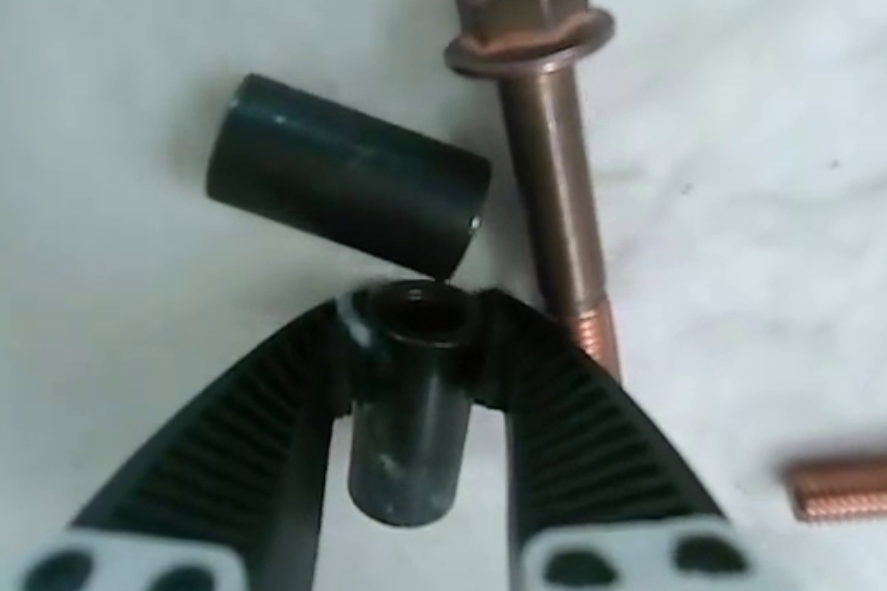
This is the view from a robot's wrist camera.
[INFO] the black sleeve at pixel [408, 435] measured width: 0.8 in.
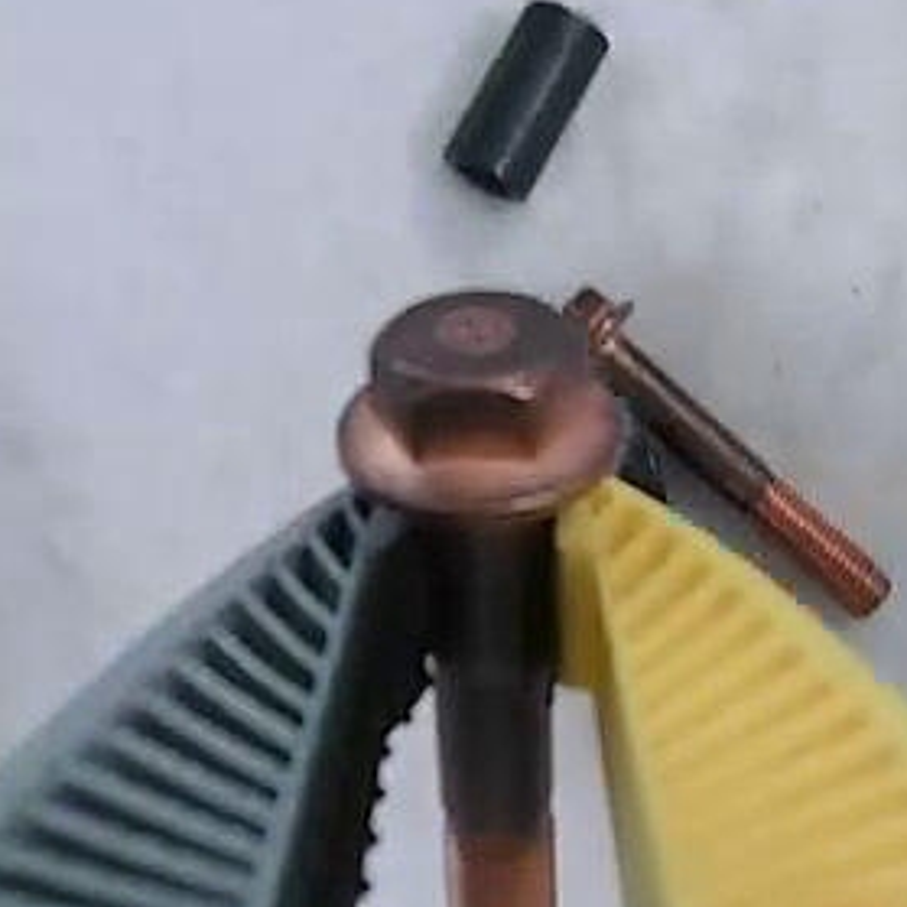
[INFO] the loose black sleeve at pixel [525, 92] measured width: 0.7 in.
